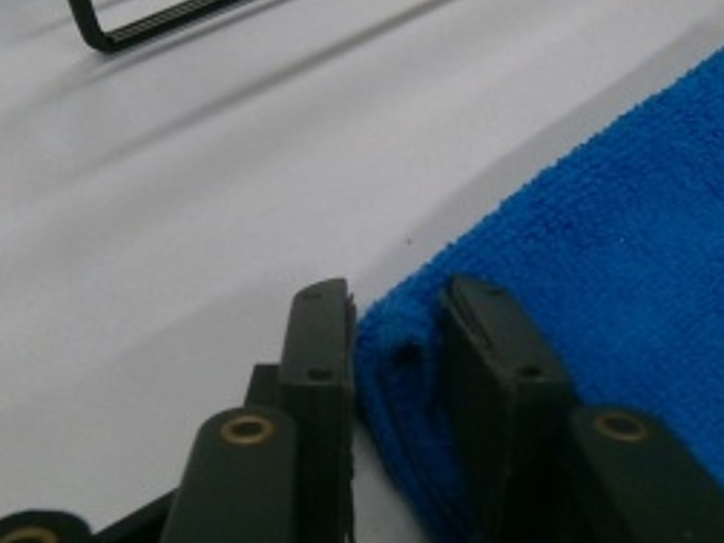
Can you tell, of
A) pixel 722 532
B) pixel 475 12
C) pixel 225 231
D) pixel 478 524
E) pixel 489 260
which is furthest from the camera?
pixel 475 12

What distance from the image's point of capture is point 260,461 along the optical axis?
6.1cm

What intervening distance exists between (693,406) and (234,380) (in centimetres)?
7.4

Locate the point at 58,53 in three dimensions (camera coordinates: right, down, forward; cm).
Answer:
(-6.7, -4.8, 13.6)

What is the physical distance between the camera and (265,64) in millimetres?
143

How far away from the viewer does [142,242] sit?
0.118 m

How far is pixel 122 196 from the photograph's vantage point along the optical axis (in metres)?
0.122

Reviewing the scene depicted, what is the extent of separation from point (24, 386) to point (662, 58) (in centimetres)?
16.4

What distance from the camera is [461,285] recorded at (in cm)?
9.3

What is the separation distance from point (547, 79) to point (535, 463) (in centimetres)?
10.9

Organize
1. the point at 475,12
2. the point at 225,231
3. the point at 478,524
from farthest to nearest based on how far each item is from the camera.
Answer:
the point at 475,12, the point at 225,231, the point at 478,524

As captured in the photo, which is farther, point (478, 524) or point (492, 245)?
point (492, 245)

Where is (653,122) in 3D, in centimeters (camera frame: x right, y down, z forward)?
(5.3, -2.7, 11.7)

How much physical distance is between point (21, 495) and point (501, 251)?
86mm

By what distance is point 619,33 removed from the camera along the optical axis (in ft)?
0.541

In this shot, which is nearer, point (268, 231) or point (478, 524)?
point (478, 524)

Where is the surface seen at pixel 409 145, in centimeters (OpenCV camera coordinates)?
(1.0, -2.8, 13.9)

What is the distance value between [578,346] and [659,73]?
0.097 meters

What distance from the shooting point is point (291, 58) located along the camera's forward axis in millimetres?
145

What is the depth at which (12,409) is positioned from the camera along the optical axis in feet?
0.332

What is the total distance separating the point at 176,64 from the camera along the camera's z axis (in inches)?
5.47
